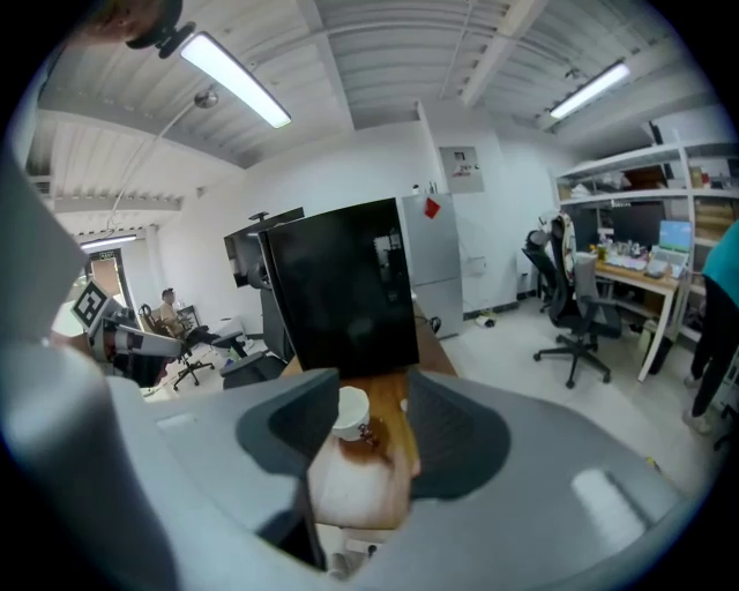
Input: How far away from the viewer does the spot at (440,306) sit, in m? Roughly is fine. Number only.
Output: 1.70
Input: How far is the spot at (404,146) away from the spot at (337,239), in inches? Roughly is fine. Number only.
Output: 86
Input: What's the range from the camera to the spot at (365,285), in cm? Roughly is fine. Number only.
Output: 43
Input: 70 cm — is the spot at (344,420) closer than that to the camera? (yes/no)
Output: yes
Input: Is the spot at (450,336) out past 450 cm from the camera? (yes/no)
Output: no
